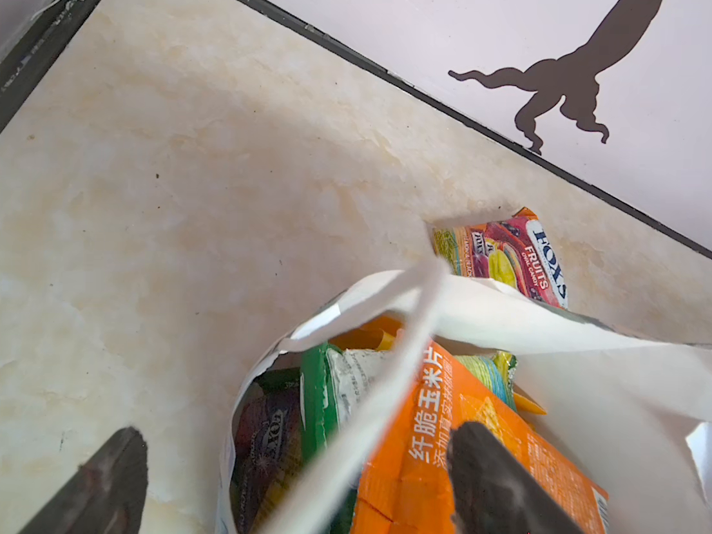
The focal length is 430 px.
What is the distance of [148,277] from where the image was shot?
34.3cm

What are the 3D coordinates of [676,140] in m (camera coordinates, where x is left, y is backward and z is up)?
(-0.436, -0.650, 0.169)

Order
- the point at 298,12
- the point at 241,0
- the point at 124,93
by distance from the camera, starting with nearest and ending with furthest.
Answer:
the point at 124,93
the point at 241,0
the point at 298,12

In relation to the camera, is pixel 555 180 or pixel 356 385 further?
pixel 555 180

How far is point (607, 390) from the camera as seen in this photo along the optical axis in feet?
0.847

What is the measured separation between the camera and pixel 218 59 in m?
0.438

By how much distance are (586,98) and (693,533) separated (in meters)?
0.516

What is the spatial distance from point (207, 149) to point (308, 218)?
119mm

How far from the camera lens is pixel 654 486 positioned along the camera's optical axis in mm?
248

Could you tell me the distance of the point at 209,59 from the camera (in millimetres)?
433

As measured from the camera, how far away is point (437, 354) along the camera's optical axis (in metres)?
0.215

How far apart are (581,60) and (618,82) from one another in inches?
2.43

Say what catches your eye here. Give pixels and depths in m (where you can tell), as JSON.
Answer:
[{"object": "green packet", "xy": [317, 407], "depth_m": 0.195}, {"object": "white cord handle", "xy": [373, 407]}, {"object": "paper bag", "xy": [676, 407], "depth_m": 0.234}, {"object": "orange snack packet", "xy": [406, 480], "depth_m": 0.183}]

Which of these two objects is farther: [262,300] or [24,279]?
[262,300]

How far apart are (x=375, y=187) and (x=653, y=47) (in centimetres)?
36.7

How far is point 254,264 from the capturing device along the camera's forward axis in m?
0.392

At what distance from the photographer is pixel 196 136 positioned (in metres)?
0.399

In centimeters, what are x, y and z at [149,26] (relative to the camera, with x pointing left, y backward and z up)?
(22.0, -40.8, 23.8)
